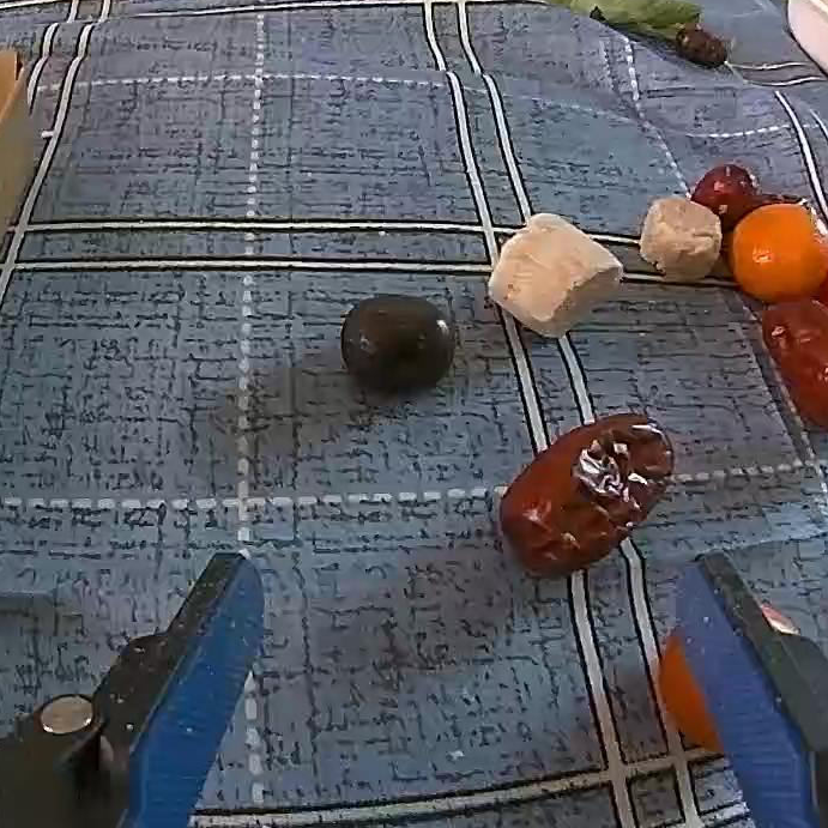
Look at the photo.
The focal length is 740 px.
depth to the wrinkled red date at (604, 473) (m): 0.15
